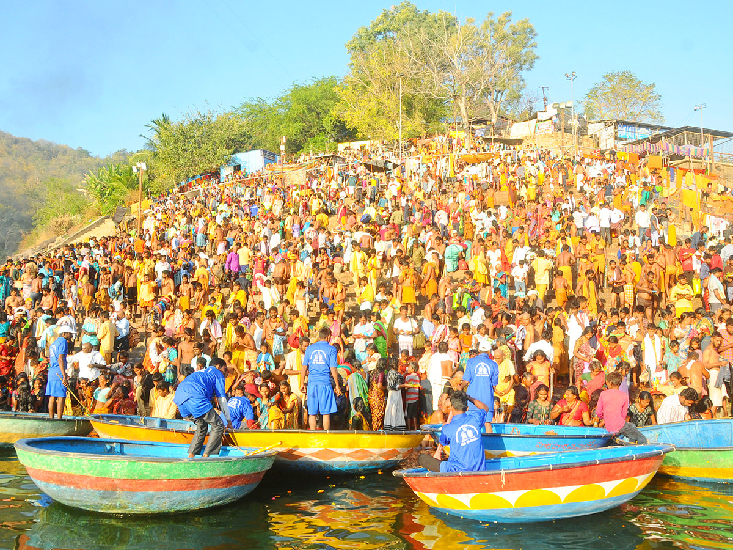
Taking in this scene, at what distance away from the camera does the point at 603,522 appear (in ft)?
26.0

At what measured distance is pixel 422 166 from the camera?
28.2 m

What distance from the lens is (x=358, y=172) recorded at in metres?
28.7

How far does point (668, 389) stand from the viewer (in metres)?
9.98

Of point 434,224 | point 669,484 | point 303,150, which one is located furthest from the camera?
point 303,150

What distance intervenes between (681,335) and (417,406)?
4761mm

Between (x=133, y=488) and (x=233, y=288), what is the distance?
769 centimetres

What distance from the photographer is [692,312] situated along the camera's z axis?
11531 millimetres

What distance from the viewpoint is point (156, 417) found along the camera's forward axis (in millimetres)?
11016

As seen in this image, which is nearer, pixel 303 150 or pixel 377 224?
pixel 377 224

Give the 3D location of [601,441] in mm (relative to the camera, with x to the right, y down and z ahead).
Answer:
(3254, 2300, 8914)

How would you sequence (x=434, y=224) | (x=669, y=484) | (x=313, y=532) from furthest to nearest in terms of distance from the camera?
(x=434, y=224), (x=669, y=484), (x=313, y=532)

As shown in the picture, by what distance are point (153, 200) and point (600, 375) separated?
33.3 m

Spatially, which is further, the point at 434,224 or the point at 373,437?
the point at 434,224

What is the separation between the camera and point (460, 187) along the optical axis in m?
24.2

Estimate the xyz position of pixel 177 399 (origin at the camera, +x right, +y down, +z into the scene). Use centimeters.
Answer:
(-251, 166, 855)

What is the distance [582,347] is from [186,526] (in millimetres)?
7021

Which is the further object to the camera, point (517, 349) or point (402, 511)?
point (517, 349)

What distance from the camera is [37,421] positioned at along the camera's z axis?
11.1 metres

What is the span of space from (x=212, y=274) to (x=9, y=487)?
8.33 metres

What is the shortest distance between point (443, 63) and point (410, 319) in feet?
131

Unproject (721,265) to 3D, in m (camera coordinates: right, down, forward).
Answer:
(7.76, -0.21, 14.12)

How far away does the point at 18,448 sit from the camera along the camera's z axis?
841cm
